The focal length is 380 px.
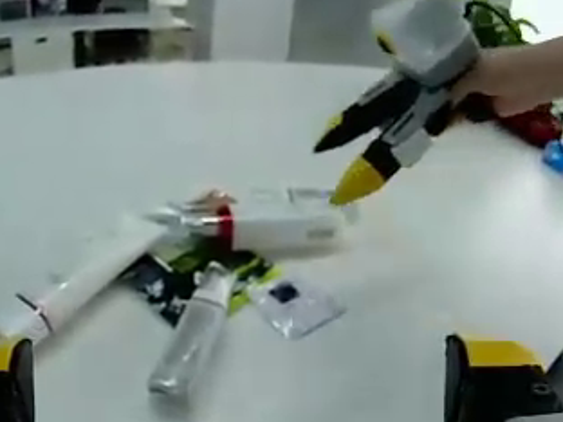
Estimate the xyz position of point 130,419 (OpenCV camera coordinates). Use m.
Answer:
(-0.091, 0.137, 0.207)

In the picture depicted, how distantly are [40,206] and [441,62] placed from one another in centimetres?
43.0

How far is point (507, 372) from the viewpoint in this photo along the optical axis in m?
0.086

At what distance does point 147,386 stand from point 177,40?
2873 mm

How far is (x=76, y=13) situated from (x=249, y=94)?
3.342m

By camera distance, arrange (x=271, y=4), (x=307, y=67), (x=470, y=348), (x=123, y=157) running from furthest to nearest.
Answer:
(x=271, y=4), (x=307, y=67), (x=123, y=157), (x=470, y=348)

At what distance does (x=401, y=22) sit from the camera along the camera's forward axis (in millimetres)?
258

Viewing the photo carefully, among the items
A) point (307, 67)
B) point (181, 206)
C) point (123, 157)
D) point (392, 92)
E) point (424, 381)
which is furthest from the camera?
point (307, 67)

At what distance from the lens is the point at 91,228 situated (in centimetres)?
36.3

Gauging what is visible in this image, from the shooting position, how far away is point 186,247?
0.360 m

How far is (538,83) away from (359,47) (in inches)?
121.02

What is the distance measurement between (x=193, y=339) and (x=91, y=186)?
0.932 ft

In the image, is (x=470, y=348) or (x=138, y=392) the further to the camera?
(x=138, y=392)

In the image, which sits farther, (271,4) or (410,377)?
(271,4)

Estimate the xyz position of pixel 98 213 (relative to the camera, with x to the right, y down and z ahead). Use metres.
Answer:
(-0.199, 0.005, 0.385)

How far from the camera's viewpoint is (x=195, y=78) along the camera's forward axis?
0.936 meters

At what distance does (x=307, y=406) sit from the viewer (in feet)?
0.790

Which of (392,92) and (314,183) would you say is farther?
(314,183)

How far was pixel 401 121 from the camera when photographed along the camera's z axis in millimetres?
295

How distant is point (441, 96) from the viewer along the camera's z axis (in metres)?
0.278

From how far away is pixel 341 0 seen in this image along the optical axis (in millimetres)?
2989

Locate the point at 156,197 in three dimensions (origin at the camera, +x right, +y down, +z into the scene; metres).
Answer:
(-0.146, -0.015, 0.432)

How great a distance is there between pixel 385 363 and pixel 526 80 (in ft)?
0.842
